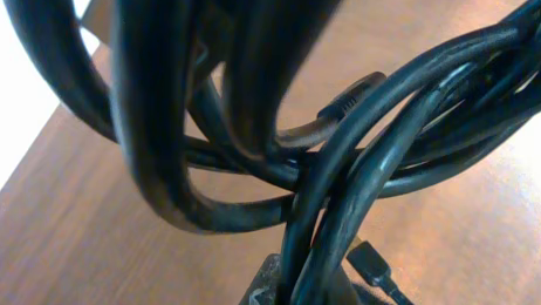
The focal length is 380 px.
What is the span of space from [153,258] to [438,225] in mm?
315

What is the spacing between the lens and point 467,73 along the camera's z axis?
7.9 cm

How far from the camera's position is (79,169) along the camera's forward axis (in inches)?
20.13

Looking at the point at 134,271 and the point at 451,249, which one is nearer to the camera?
the point at 451,249

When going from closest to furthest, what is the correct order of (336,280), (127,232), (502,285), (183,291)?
(336,280) < (502,285) < (183,291) < (127,232)

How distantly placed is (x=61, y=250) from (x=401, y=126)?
20.21 inches

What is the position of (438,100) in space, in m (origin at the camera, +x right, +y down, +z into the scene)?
(0.037, -0.011, 0.079)

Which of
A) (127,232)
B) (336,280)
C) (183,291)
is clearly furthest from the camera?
(127,232)

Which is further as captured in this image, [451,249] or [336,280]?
[451,249]

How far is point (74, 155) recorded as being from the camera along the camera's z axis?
0.518 meters

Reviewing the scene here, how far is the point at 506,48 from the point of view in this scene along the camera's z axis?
0.250 ft

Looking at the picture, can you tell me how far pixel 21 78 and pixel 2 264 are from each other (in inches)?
9.17

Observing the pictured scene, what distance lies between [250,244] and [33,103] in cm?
34.2

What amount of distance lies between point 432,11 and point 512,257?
0.277 meters

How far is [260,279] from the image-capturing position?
3.15 inches

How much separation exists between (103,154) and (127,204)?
77 mm

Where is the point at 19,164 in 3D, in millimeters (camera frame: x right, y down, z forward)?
(-332, 16, 541)

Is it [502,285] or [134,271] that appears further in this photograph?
[134,271]

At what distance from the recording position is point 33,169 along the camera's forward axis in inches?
20.96

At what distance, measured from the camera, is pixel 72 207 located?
1.644 ft

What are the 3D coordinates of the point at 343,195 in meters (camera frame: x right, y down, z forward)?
(0.016, 0.009, 0.081)

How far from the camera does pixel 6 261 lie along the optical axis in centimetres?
51.1

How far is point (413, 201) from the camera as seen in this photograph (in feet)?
1.241
